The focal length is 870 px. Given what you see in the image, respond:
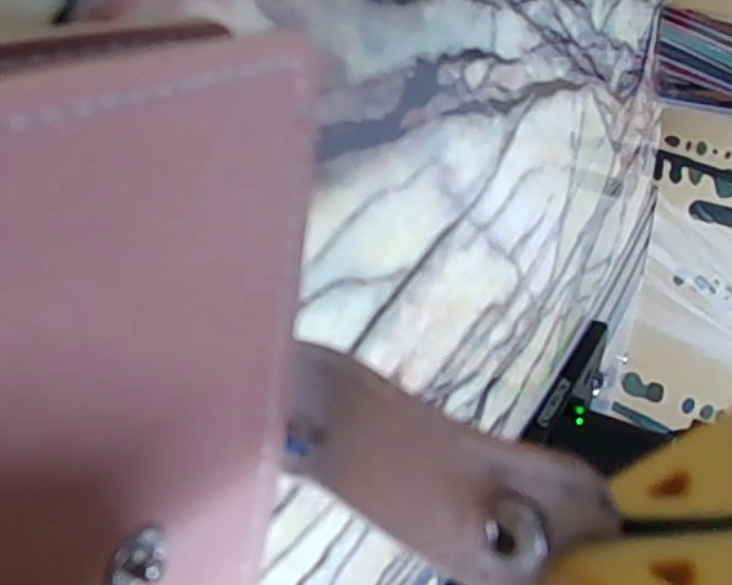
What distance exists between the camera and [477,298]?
0.798 feet

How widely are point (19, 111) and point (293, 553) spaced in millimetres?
141

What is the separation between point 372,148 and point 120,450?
0.093 metres

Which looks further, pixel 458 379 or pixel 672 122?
pixel 672 122

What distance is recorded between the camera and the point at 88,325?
68 mm

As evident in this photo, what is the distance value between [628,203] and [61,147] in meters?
0.476

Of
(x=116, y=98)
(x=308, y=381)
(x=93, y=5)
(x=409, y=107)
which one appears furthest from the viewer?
(x=409, y=107)

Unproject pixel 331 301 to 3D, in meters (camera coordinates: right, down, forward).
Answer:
(-0.006, 0.002, 0.157)

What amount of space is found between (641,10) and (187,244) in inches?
15.80

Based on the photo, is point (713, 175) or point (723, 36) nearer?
point (723, 36)

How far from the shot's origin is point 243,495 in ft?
0.325

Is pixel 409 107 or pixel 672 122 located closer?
pixel 409 107

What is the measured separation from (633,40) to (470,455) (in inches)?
14.18

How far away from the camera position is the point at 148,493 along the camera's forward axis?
8.2cm

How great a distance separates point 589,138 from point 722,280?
387 mm

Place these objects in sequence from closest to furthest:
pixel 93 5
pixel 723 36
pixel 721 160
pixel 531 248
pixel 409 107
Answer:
1. pixel 93 5
2. pixel 409 107
3. pixel 531 248
4. pixel 723 36
5. pixel 721 160

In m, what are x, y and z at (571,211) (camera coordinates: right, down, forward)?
(0.084, -0.031, 0.338)

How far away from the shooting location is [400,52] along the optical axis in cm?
15.7

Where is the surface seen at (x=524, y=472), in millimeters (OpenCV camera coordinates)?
(18, 19, 92)

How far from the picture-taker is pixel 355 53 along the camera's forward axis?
0.466 ft

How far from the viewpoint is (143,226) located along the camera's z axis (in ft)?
0.230

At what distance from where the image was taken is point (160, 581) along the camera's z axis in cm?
8.9

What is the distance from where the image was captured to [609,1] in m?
0.330
